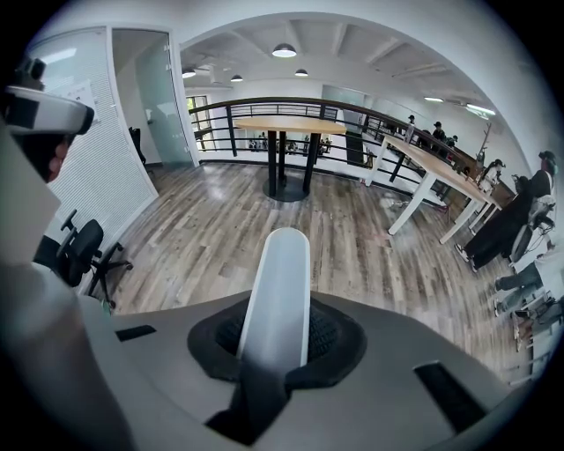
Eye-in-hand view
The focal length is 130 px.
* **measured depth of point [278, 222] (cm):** 118.8
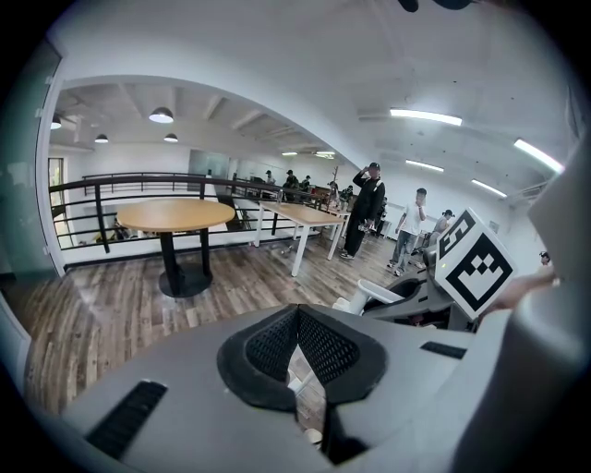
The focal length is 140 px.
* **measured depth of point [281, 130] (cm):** 477.6
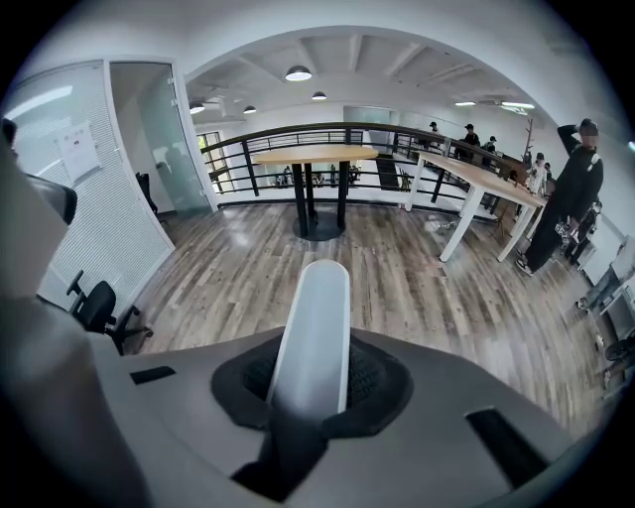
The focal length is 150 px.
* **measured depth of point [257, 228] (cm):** 160.6
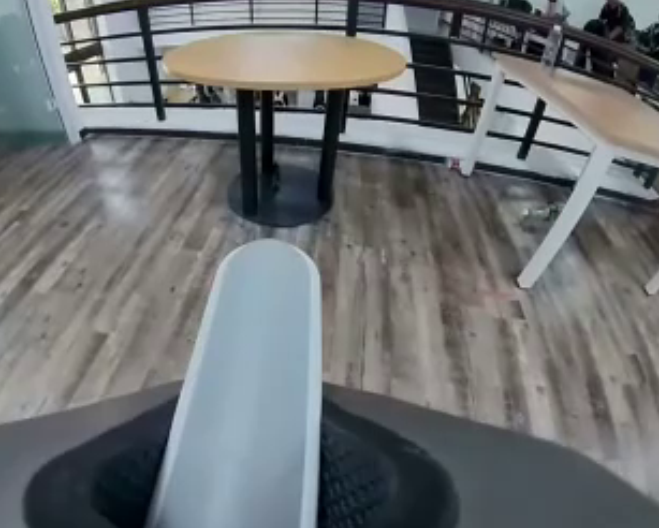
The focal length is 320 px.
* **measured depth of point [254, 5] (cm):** 503.4
